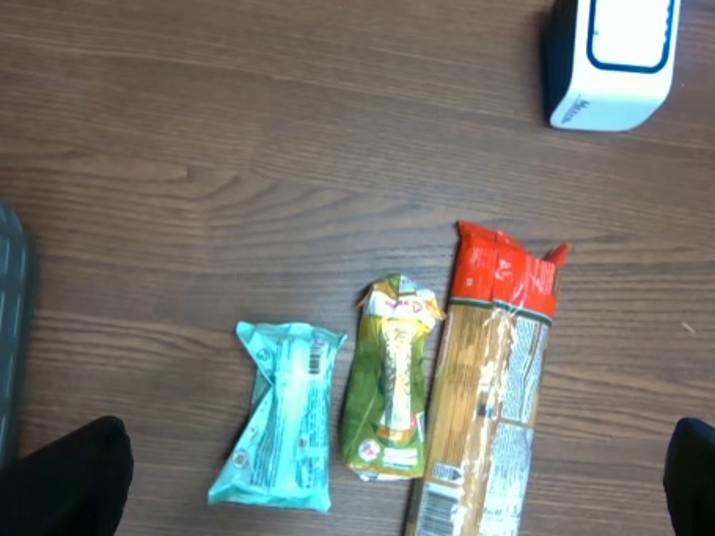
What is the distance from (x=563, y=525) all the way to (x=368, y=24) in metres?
0.448

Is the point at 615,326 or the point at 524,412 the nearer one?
the point at 524,412

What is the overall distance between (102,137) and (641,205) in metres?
0.459

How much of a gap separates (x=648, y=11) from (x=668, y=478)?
425 millimetres

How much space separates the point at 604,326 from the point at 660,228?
0.359ft

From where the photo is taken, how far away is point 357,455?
0.349 m

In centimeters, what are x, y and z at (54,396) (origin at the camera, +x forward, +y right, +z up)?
(37.1, -21.3, -9.1)

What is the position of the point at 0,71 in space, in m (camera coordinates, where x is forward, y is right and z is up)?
(0.409, -0.274, 0.152)

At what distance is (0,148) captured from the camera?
0.398m

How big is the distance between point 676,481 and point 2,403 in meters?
0.374

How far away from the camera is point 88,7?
42.6 centimetres

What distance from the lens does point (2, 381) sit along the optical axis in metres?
0.329

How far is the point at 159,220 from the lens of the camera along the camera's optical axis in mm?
400

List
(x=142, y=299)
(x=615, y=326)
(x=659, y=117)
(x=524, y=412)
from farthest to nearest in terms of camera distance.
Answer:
1. (x=659, y=117)
2. (x=615, y=326)
3. (x=142, y=299)
4. (x=524, y=412)

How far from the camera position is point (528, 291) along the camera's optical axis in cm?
37.5

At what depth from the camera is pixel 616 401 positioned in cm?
41.0

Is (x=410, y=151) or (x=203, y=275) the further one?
(x=410, y=151)

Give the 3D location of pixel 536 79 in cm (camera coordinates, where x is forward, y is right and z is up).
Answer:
(45.7, 16.5, 17.3)

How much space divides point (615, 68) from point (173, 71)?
1.167ft

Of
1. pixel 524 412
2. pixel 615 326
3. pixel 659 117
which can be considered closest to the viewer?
pixel 524 412

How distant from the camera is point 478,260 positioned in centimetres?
39.0

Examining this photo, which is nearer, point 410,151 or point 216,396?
point 216,396

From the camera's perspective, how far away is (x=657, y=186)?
45.1 cm
